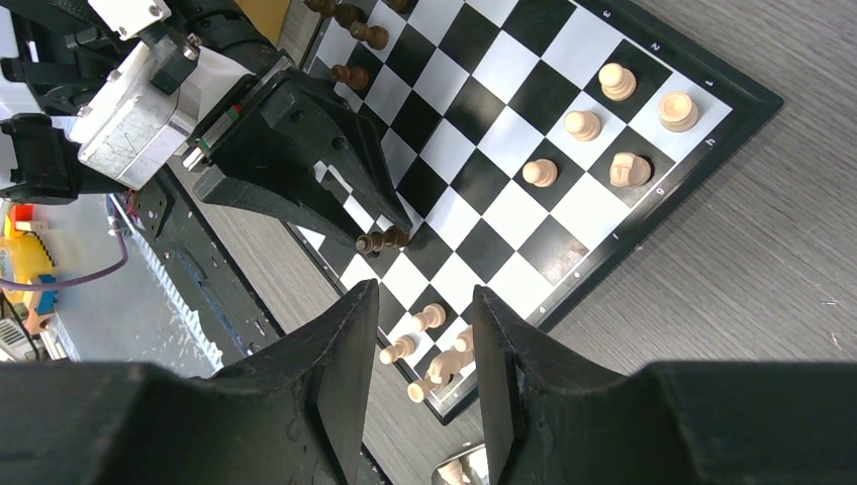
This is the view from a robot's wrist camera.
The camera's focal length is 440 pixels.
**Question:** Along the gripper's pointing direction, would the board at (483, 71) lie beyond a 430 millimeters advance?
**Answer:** No.

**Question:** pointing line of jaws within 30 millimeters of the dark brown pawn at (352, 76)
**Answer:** No.

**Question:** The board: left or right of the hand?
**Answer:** Right.

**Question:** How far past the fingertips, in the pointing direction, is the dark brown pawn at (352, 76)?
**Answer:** ~209 millimeters.

